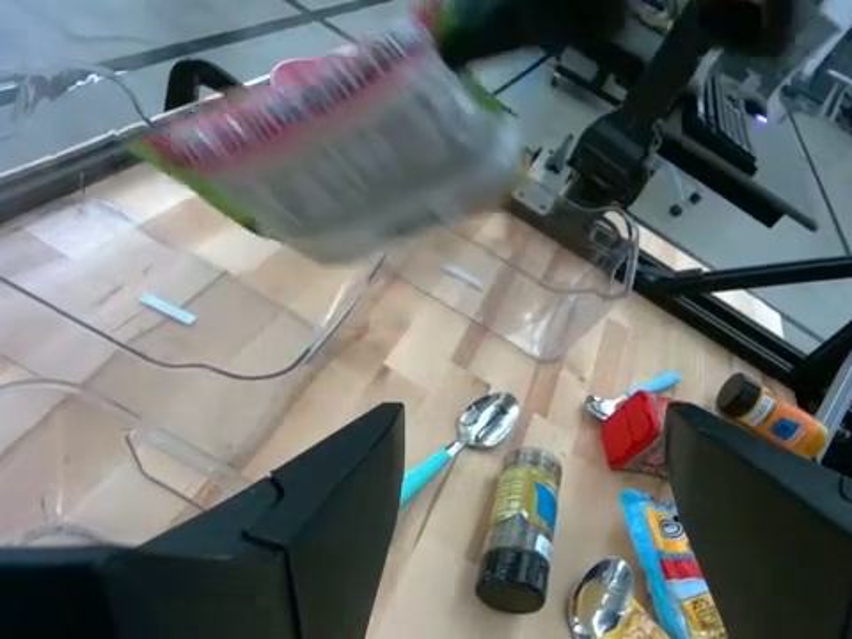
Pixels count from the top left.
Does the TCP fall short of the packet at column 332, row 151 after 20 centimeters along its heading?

no

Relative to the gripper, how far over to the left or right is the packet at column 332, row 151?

7.1 centimeters left

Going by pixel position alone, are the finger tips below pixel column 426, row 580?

no

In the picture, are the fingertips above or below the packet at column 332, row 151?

below

